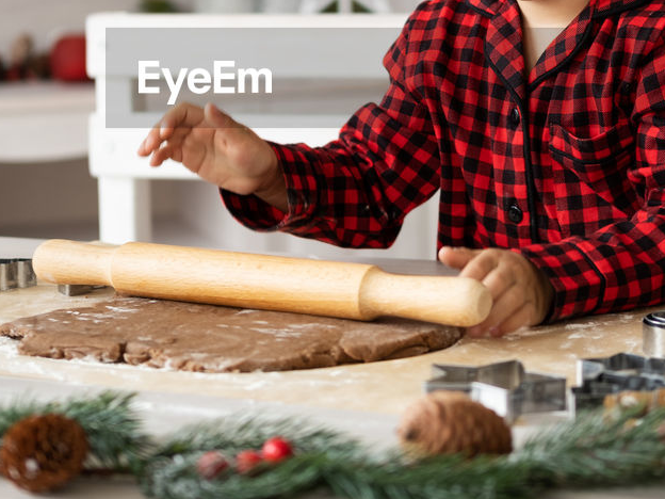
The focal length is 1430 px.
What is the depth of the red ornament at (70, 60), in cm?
285.5
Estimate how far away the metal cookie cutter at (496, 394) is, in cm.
72.3
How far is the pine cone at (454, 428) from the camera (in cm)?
64.7
